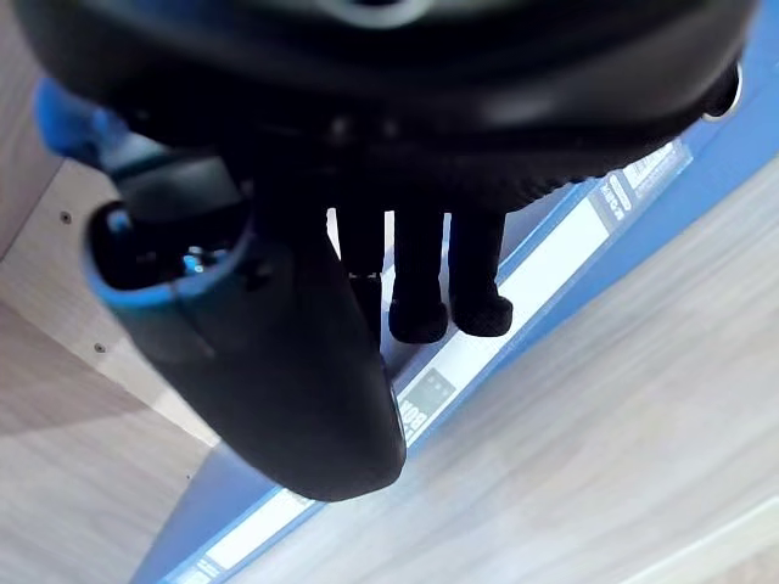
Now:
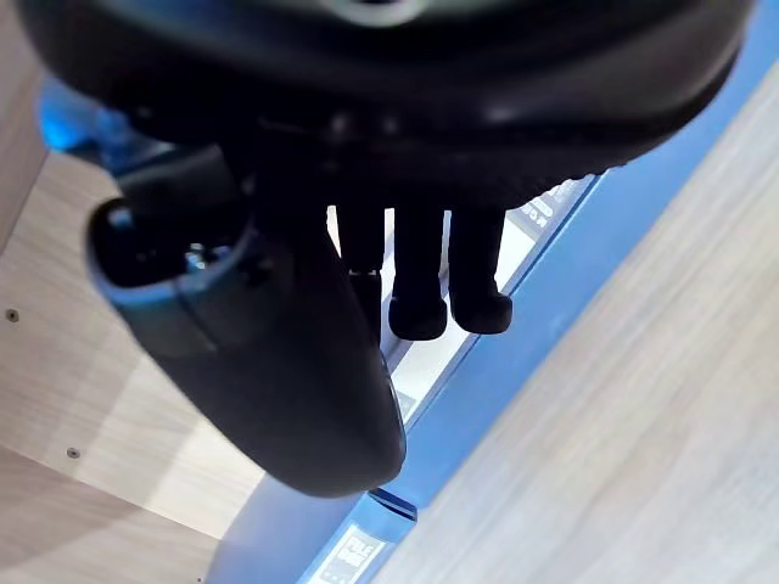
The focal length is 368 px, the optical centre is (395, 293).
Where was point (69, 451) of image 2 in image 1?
[96, 346]
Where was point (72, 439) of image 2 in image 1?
[100, 336]
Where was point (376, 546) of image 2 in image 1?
hidden
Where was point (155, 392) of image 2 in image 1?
hidden
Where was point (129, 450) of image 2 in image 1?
hidden
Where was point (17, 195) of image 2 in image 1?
hidden
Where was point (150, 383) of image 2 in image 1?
hidden
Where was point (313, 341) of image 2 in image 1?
on the gripper
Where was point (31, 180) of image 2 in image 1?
hidden
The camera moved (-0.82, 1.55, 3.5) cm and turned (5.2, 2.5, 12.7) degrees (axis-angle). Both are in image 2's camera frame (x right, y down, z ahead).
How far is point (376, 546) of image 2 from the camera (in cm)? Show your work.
Match in image 1: hidden, so can't triangulate
Depth ≈ 20.3 cm
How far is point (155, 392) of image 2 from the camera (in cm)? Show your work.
Match in image 1: hidden, so can't triangulate
Depth ≈ 40.4 cm
